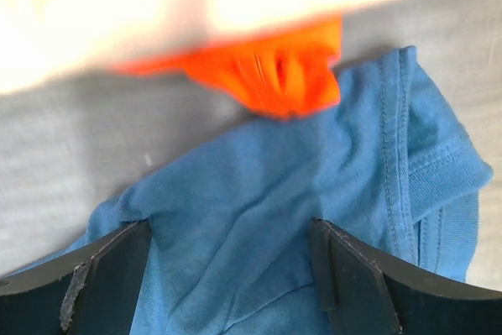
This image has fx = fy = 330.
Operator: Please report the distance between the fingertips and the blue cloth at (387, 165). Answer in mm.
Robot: 72 millimeters.
